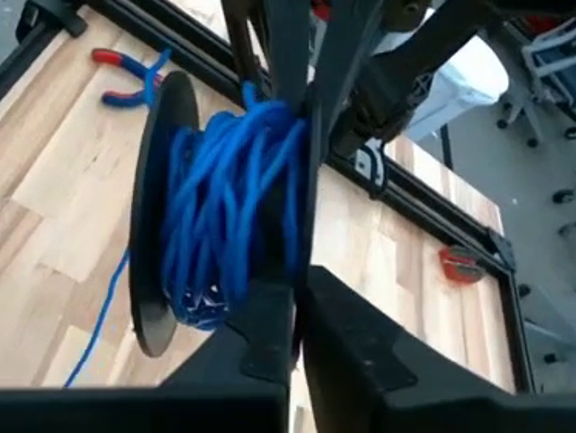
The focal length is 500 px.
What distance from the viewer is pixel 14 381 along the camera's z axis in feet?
1.102

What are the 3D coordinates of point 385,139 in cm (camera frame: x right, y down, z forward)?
(12.0, -9.6, 63.1)

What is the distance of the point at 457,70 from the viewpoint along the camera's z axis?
1.678 metres

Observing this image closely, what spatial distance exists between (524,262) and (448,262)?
221.1 centimetres

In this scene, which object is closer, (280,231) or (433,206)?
(280,231)

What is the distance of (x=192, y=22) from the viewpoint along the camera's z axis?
616 millimetres

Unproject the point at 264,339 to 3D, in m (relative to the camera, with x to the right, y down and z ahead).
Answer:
(-0.003, 0.017, 0.071)

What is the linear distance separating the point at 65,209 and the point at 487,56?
5.940 feet

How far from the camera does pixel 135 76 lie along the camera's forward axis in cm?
53.6

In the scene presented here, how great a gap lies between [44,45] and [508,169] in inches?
123.58

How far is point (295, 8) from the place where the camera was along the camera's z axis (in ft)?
0.437

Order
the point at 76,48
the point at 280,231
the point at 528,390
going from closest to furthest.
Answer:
the point at 280,231 → the point at 76,48 → the point at 528,390

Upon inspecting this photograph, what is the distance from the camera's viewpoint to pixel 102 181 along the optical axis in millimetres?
452

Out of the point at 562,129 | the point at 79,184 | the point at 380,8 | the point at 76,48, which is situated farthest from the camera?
the point at 562,129

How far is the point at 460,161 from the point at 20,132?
106.03 inches

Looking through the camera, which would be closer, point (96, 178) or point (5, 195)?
point (5, 195)

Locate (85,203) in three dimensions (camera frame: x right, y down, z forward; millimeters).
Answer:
(-180, -12, 430)

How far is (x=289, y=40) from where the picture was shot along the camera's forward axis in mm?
131

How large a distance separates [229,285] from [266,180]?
0.024m

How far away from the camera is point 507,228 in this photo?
9.098 feet

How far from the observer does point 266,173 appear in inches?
4.21

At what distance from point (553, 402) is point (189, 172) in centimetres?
8.8
